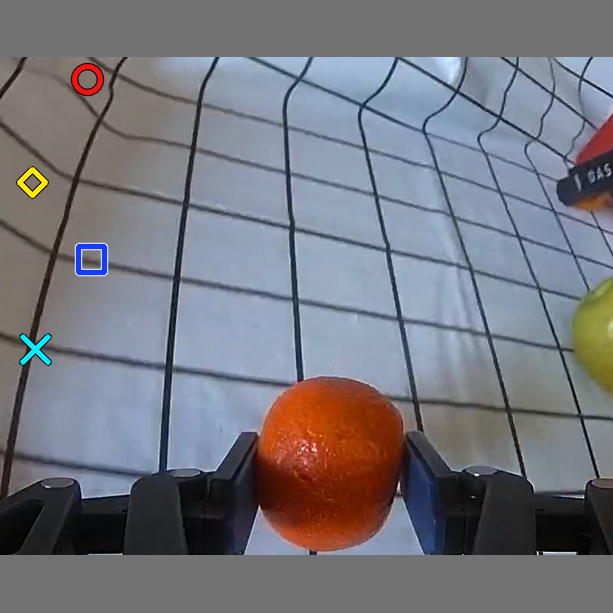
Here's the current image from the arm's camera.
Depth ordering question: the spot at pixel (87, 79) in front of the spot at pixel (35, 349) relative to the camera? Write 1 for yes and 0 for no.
0
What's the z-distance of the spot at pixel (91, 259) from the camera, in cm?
~20.8 centimetres
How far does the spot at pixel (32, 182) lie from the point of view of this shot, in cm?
~20.5 centimetres
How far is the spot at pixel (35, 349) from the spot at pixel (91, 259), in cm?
~4.5 centimetres
